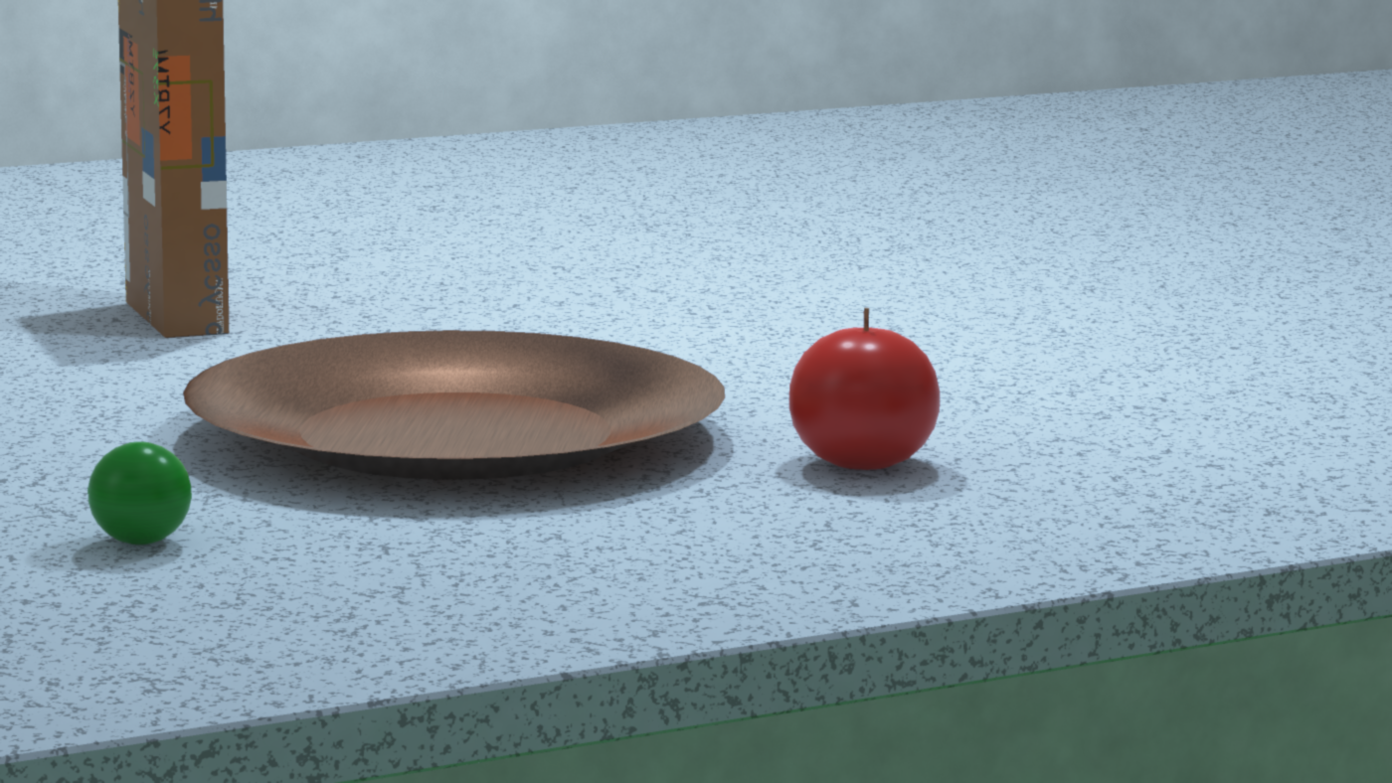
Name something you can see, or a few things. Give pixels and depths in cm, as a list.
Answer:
- ball (139,493): 142.6 cm

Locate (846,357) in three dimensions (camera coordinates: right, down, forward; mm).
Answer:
(67, -15, 1555)

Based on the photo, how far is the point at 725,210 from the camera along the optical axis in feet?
7.197

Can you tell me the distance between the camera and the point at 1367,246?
2105 mm

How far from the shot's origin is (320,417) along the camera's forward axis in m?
1.646

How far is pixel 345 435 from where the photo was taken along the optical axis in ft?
5.295

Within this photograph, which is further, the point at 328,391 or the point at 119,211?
the point at 119,211

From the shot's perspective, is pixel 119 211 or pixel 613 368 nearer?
pixel 613 368

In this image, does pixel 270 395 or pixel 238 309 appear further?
pixel 238 309

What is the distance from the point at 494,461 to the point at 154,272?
0.382m

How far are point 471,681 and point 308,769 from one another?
0.234 feet

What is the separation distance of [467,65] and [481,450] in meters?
0.897

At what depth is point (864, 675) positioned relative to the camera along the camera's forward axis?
135.4 centimetres

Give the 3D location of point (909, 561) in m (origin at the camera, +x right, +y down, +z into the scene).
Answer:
(0.088, 0.071, 1.440)

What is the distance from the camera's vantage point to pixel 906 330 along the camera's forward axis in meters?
1.865

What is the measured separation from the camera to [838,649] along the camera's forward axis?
1.345m

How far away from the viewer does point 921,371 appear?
1561 mm

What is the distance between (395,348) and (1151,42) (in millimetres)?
1138
